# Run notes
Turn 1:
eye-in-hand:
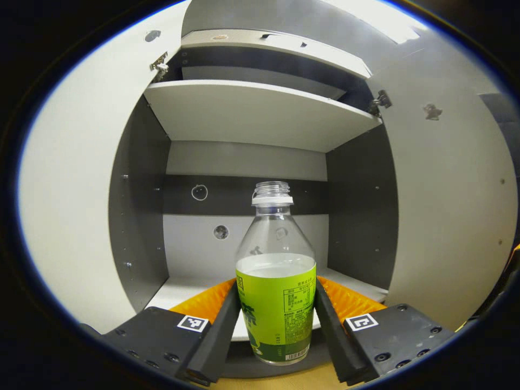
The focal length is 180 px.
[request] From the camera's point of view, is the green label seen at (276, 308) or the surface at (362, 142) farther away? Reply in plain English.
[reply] Given the surface at (362, 142) and the green label seen at (276, 308), the farther one from the lens is the surface at (362, 142).
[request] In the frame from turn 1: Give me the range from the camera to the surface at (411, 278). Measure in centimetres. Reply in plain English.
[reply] By my estimate, the surface at (411, 278) is 19.1 centimetres from the camera.
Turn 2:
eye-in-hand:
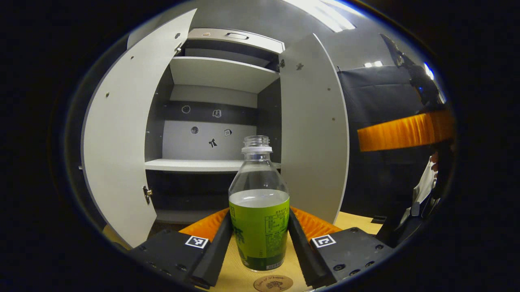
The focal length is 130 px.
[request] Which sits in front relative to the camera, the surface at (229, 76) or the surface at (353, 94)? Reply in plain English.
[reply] The nearer to the camera, of the surface at (229, 76) and the surface at (353, 94), is the surface at (229, 76).
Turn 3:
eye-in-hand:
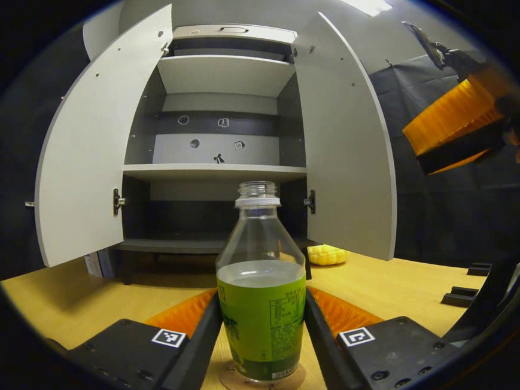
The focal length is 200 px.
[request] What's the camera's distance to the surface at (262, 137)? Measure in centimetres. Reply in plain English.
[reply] Measured from the camera, the surface at (262, 137) is 73.4 centimetres away.
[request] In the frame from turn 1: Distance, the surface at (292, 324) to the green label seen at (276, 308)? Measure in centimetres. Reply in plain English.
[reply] Between the surface at (292, 324) and the green label seen at (276, 308), the distance is 2.4 centimetres.
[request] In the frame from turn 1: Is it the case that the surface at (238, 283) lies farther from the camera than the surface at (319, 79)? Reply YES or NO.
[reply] NO
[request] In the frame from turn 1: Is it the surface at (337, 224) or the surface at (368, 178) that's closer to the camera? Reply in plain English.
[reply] Between the surface at (337, 224) and the surface at (368, 178), the one that comes first in depth is the surface at (368, 178).
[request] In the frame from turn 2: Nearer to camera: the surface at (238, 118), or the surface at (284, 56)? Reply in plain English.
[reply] For the surface at (238, 118) versus the surface at (284, 56), closer to the camera is the surface at (284, 56).
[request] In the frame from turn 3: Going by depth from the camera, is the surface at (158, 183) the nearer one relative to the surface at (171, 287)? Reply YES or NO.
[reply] NO
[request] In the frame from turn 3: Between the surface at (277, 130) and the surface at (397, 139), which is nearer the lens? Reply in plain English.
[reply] When the surface at (397, 139) and the surface at (277, 130) are compared by distance to the camera, the closer is the surface at (277, 130).
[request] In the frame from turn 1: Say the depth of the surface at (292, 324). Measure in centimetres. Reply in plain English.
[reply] The range from the camera to the surface at (292, 324) is 9.0 centimetres.
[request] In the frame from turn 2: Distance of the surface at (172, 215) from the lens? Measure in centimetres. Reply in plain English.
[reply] The distance between the lens and the surface at (172, 215) is 32.2 centimetres.
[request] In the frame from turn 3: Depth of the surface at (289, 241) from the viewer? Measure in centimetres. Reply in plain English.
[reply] Relative to the camera, the surface at (289, 241) sits at a depth of 11.8 centimetres.
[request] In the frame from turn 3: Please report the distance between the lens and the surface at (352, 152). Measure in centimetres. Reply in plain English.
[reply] The estimated depth of the surface at (352, 152) from the camera is 30.7 centimetres.
